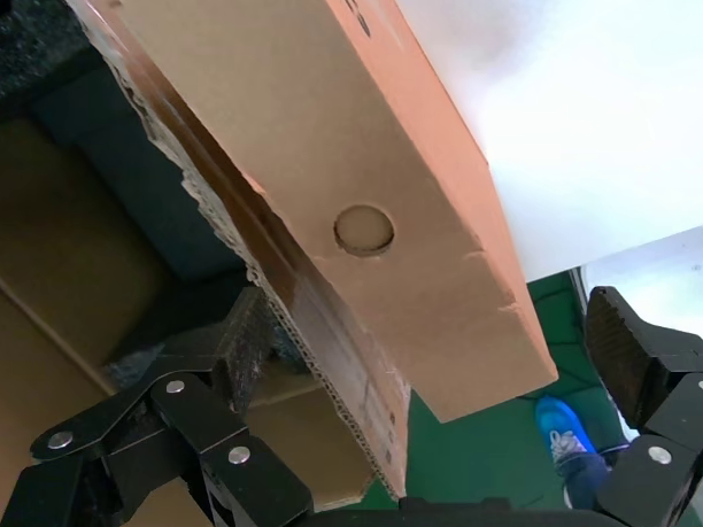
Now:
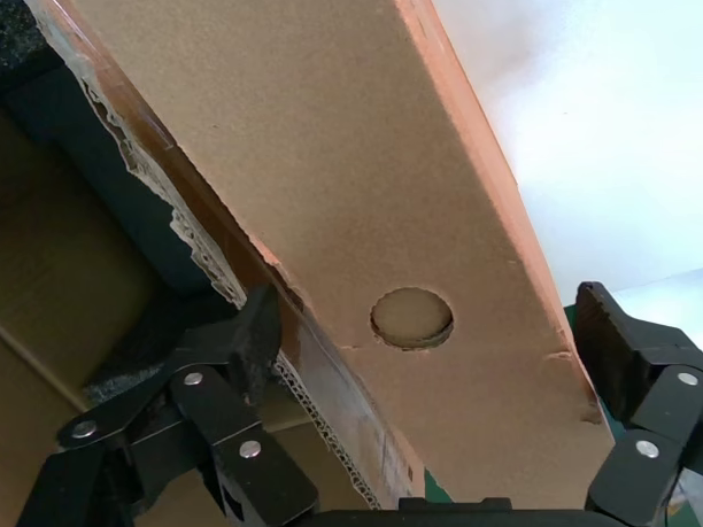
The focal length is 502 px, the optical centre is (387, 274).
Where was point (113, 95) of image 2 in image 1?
[139, 82]
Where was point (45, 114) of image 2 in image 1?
[66, 120]
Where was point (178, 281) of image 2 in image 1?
[186, 272]
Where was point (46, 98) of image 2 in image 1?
[67, 105]
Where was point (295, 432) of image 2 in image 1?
[301, 399]
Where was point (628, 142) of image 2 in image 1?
[584, 127]
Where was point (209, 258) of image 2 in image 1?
[213, 210]
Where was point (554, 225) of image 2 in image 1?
[523, 205]
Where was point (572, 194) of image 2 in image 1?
[537, 176]
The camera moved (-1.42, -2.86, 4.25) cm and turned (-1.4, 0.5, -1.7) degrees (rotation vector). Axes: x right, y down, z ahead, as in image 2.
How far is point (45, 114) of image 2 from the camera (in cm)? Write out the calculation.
Match in image 1: (66, 120)
Lens distortion: small
Corrected for the turn = (66, 120) rotated by (1.4, -0.5, 1.7) degrees = (62, 96)
Parallax in y = 96 - 114 = -18 px
Pixels from centre = 96 - 274 = -178 px
Depth = (focal length × move down - pixels from centre × move ahead) / parallax = (502 × (-2.86) - (-178) × 4.25) / (-18) = (-1435.72 - (-756.5)) / (-18) = -679.22 / (-18) = 37.7 cm
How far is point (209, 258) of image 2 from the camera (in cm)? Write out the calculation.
Match in image 1: (213, 210)
Lens distortion: small
Corrected for the turn = (213, 210) rotated by (1.4, -0.5, 1.7) degrees = (210, 192)
Parallax in y = 192 - 258 = -66 px
Pixels from centre = 192 - 274 = -82 px
Depth = (focal length × move down - pixels from centre × move ahead) / parallax = (502 × (-2.86) - (-82) × 4.25) / (-66) = (-1435.72 - (-348.5)) / (-66) = -1087.22 / (-66) = 16.5 cm
